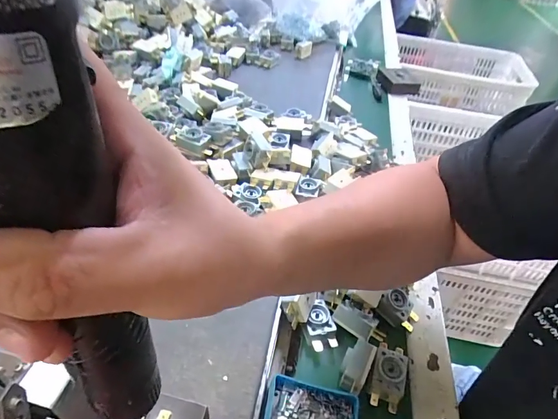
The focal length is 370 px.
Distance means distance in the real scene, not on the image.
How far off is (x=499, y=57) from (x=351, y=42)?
0.99 metres

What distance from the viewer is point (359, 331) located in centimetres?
33.6

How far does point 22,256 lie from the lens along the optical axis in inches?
3.27

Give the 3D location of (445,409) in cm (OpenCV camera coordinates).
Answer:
(14.1, 16.9, 30.9)

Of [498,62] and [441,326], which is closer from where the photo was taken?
[441,326]

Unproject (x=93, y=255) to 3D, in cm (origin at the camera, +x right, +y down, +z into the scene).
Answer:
(-4.7, 1.2, 9.2)

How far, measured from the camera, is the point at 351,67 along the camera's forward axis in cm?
81.5

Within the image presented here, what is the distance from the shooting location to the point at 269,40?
2.584 ft

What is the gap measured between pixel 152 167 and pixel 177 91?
0.51 meters

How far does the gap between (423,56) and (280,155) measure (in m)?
1.48

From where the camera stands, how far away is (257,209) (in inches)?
15.64

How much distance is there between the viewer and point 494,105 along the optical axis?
1340 millimetres

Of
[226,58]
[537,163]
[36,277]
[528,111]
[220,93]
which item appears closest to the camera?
[36,277]

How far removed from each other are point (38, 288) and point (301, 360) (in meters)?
0.29

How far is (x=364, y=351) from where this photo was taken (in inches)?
12.53

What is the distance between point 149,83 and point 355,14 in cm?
70.6

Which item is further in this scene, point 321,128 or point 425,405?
point 321,128

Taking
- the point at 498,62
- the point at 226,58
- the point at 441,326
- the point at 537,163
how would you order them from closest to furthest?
the point at 537,163 → the point at 441,326 → the point at 226,58 → the point at 498,62

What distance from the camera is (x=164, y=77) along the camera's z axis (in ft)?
1.94

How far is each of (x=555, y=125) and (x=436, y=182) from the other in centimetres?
7.8

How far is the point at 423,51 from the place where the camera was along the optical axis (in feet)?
5.33

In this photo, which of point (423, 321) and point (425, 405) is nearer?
point (425, 405)

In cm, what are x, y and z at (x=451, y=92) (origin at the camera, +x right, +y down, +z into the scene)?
(61.2, -41.6, 132.5)
